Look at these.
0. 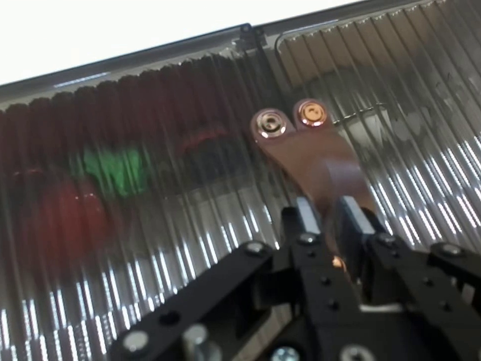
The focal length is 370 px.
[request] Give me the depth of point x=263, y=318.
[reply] 12.3 cm
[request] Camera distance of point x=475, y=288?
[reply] 10.6 cm
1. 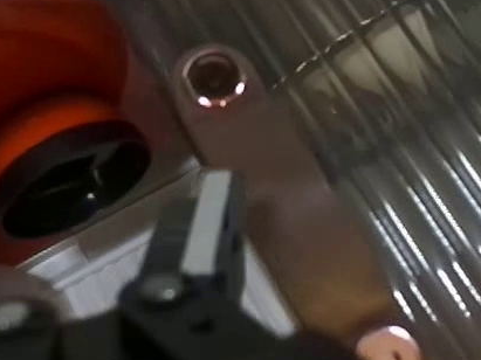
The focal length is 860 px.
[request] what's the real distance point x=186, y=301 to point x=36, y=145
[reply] 26.5 cm
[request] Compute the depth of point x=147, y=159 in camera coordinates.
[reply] 40.7 cm
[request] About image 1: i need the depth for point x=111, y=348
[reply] 11.3 cm
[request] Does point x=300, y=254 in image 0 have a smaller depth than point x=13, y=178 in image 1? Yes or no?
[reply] yes
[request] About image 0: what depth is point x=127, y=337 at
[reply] 8.3 cm
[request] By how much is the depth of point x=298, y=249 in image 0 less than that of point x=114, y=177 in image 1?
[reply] 28.6 cm
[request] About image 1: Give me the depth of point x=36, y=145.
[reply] 36.5 cm
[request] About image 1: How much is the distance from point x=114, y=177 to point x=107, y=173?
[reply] 0.5 cm
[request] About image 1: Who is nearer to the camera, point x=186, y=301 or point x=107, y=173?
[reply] point x=186, y=301
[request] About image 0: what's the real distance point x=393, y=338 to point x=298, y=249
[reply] 4.4 cm
